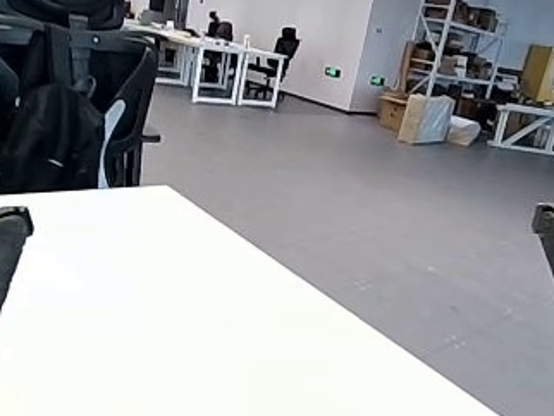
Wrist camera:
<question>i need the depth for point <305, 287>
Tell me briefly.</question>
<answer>Somewhere near 26.5 inches.</answer>
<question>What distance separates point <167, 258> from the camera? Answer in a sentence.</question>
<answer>The camera is 27.1 inches from point <167, 258>.</answer>
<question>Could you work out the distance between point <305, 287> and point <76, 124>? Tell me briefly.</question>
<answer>~31.8 inches</answer>
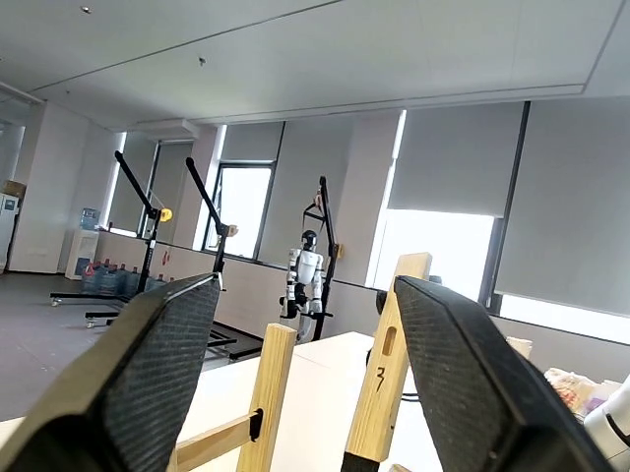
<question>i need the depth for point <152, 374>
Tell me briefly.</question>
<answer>Somewhere near 2.4 inches.</answer>
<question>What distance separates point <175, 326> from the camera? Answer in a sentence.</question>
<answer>The camera is 2.8 inches from point <175, 326>.</answer>
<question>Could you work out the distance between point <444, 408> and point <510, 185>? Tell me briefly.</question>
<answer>~111.6 inches</answer>
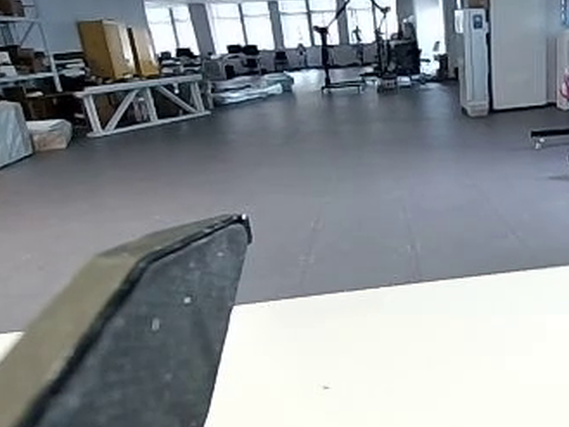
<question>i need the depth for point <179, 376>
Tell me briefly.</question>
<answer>Somewhere near 3.1 inches.</answer>
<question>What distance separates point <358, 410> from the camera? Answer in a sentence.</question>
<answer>The camera is 12.4 inches from point <358, 410>.</answer>
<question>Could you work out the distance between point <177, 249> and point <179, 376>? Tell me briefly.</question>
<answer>~0.7 inches</answer>
